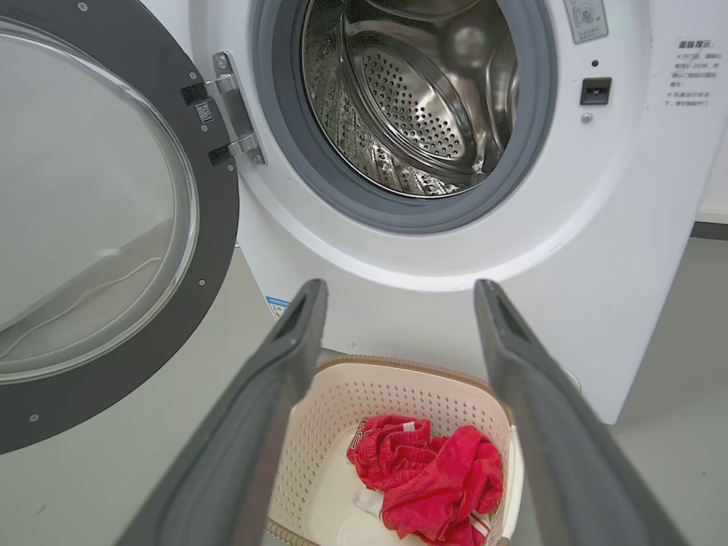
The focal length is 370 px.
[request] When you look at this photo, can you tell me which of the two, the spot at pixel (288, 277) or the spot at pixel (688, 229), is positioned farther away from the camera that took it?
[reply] The spot at pixel (288, 277)
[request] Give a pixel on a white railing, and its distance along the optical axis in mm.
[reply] White railing not visible
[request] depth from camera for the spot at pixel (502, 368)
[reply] 86 millimeters
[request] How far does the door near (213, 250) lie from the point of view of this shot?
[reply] 516 millimeters
